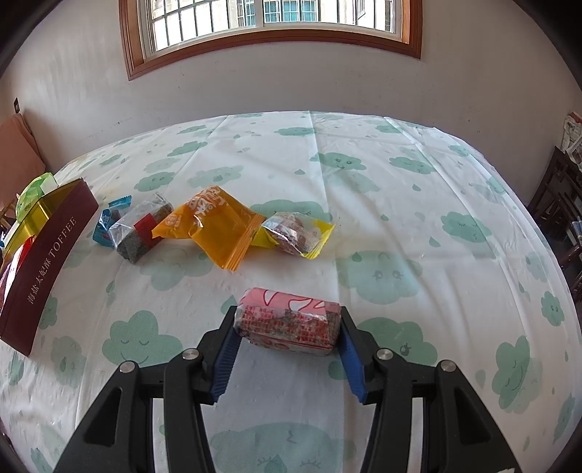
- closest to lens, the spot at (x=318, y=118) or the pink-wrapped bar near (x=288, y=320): The pink-wrapped bar near (x=288, y=320)
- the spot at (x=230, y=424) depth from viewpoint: 8.8 centimetres
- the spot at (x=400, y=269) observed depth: 14.7 centimetres
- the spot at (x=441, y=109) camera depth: 77.9 centimetres
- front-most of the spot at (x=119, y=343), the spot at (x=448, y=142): The spot at (x=119, y=343)
